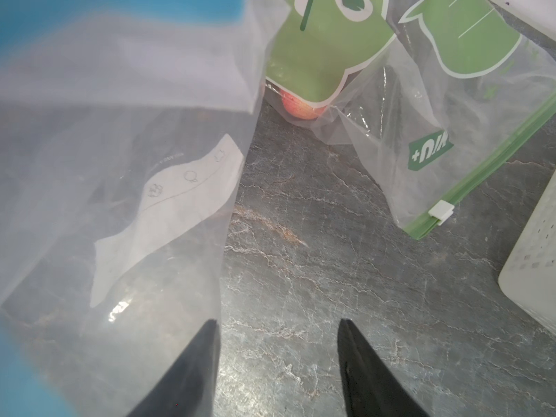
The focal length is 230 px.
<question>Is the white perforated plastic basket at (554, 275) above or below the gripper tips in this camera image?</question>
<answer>above</answer>
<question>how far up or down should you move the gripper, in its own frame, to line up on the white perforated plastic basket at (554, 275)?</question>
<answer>4.5 centimetres down</answer>
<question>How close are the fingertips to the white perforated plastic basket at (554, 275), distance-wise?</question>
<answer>24.1 centimetres</answer>
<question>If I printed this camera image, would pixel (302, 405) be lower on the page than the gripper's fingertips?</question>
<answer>yes</answer>
